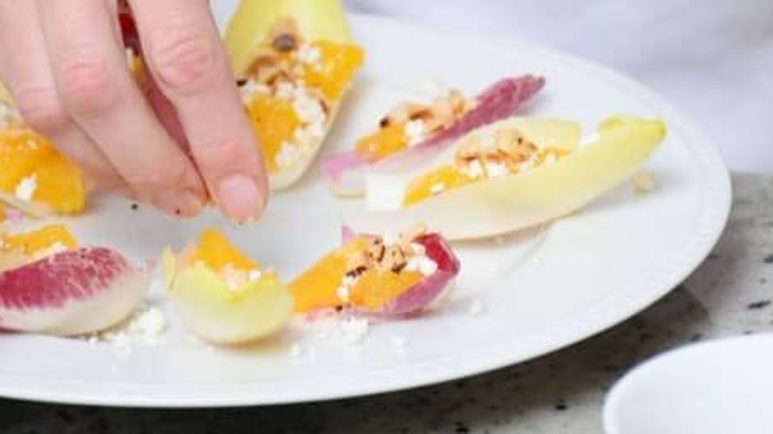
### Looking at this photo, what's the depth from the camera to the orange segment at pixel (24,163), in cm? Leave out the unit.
95.3

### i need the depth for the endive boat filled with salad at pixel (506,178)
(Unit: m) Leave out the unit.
0.912

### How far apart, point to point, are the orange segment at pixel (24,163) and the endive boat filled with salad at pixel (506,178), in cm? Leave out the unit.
14.7

